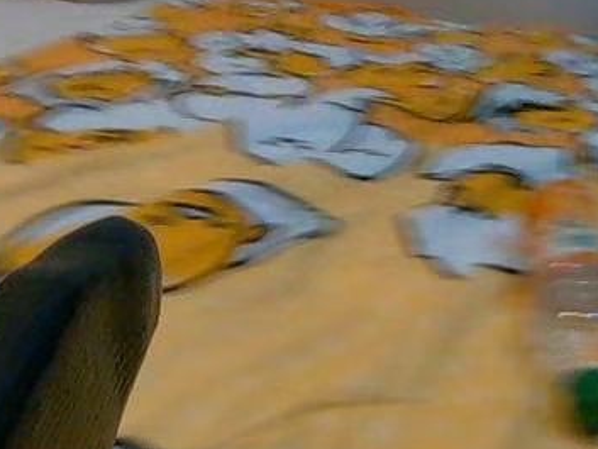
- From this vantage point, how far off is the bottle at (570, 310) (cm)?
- 36 cm or so.
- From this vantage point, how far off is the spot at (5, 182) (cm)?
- 52 cm or so.
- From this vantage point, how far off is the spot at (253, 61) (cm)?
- 90 cm or so.
